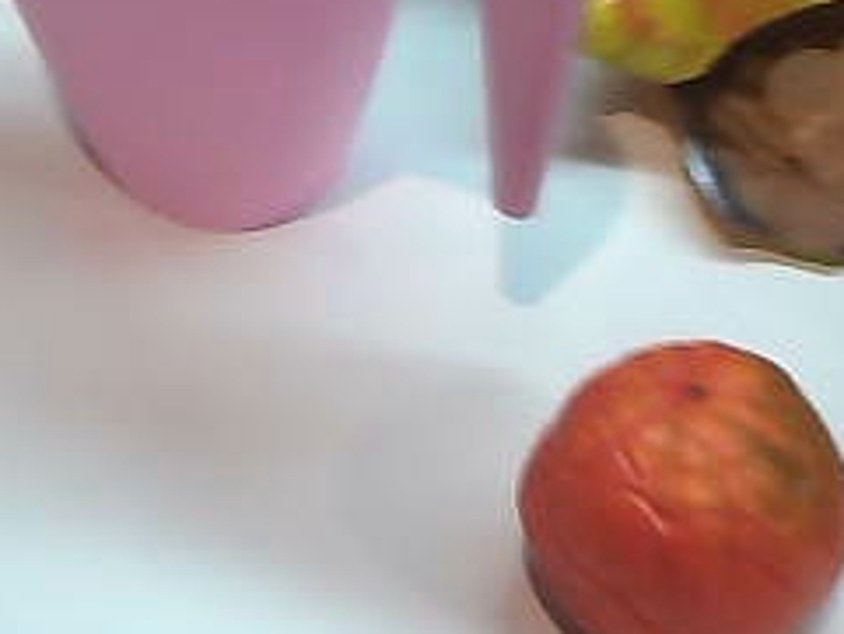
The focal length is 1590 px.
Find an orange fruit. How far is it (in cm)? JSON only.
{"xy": [688, 516], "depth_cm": 32.9}
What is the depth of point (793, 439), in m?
0.340
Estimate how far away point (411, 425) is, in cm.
42.5
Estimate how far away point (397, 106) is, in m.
0.515
